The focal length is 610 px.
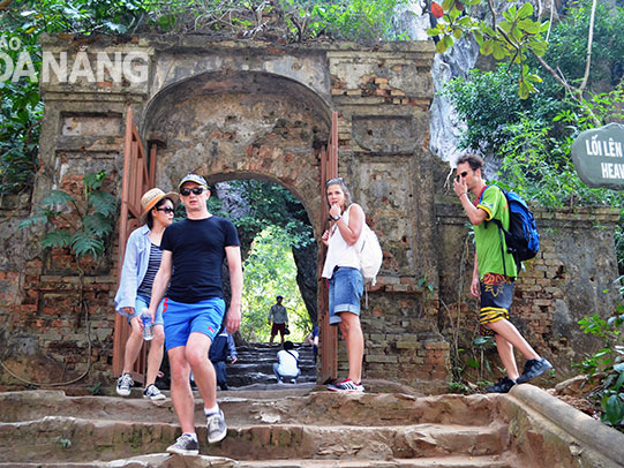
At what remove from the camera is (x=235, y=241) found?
4.11 m

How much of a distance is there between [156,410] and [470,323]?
4086 mm

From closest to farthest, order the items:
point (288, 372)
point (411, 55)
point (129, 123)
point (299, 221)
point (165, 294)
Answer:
point (165, 294)
point (129, 123)
point (411, 55)
point (288, 372)
point (299, 221)

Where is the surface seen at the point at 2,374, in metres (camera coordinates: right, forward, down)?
(-3.38, 6.80, 1.53)

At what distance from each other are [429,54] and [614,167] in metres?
4.61

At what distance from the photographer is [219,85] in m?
8.20

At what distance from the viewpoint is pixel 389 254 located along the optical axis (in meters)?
7.22

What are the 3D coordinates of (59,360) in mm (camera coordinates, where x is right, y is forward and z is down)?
(-2789, 6849, 1396)

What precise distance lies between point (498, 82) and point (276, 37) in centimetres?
602

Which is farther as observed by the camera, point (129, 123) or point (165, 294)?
point (129, 123)

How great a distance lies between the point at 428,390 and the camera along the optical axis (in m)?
6.66

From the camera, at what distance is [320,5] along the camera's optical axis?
8158mm

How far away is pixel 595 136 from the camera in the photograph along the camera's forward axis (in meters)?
3.51

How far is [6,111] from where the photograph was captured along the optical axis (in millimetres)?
8565

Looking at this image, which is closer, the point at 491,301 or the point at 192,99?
the point at 491,301

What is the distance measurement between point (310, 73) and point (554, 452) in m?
5.82

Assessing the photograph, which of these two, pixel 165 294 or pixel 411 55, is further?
pixel 411 55

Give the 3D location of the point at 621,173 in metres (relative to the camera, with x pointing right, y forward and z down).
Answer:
(1.81, 3.51, -0.36)

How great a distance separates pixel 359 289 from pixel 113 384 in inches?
129

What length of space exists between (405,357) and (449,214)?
1.92 m

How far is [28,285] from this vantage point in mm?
7065

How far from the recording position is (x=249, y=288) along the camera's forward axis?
21.8 m

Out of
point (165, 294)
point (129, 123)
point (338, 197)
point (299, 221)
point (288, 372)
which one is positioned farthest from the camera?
point (299, 221)
